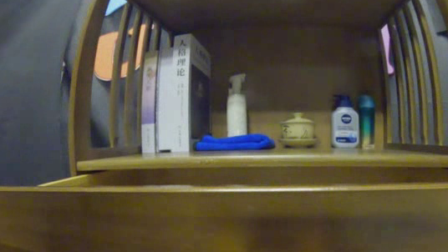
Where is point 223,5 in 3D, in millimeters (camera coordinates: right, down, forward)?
(-14, -308, 536)

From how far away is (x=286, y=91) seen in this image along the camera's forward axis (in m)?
0.62

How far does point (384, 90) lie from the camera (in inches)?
21.24

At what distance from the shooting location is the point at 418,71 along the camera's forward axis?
1.205 ft

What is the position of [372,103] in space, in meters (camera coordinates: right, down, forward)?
(0.331, -0.075, 0.547)

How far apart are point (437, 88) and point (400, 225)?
360mm

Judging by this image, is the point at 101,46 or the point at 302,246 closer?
the point at 302,246

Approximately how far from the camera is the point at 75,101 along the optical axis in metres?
0.34

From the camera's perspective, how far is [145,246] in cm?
12.7

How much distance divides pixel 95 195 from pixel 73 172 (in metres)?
0.24

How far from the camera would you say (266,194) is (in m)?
0.12

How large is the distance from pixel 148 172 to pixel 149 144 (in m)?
0.20

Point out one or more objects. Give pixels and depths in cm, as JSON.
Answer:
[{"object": "small lidded ceramic pot", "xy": [298, 129], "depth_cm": 52.9}, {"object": "folded blue cloth", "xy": [234, 143], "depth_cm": 48.5}, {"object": "wooden drawer", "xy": [273, 242], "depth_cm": 11.5}, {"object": "white pump bottle", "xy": [236, 106], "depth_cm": 59.4}, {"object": "wooden countertop", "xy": [436, 158], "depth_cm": 24.1}, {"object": "white-and-blue bottle", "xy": [345, 122], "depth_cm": 54.6}]

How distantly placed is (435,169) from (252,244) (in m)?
0.26

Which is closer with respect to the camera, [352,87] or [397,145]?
[397,145]

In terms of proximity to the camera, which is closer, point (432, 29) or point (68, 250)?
point (68, 250)

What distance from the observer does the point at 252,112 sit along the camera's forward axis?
631 mm

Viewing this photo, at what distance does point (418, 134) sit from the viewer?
391 millimetres
